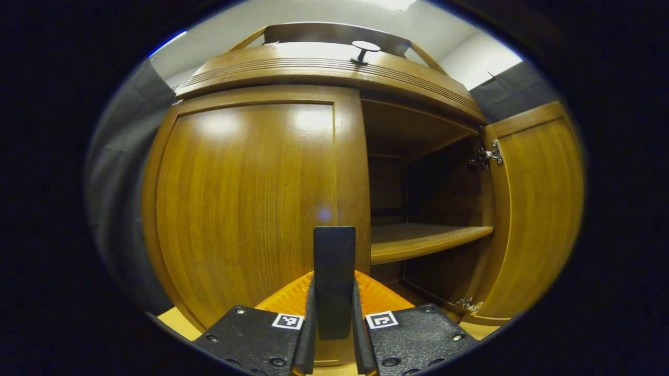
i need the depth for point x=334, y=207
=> About 15 centimetres from the camera.
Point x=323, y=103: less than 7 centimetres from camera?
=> No
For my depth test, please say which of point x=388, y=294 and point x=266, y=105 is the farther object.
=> Looks like point x=266, y=105.
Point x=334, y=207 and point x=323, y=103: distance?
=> The distance is about 13 centimetres.
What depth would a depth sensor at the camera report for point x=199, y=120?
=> 14 centimetres.
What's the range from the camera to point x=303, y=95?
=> Looks like 16 centimetres.
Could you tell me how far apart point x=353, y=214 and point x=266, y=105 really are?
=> It's about 16 centimetres.
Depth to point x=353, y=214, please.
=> Its depth is about 15 centimetres.
